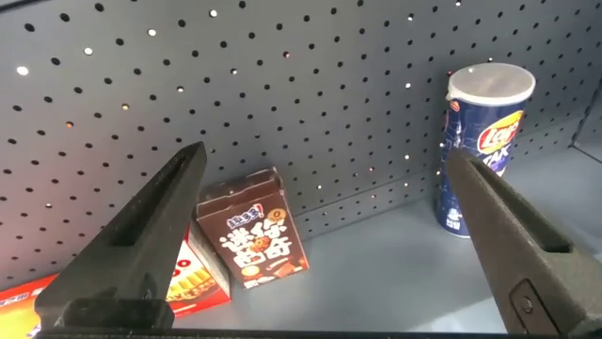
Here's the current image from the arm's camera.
Query: Determine the physical width of the brown box seen at [251, 238]. Reply in plain English.
Result: Looks like 9 cm.
Query: Distance between the brown box seen at [251, 238] and the back can seen at [482, 141] please
Reply in plain English.
Result: Close to 26 cm.
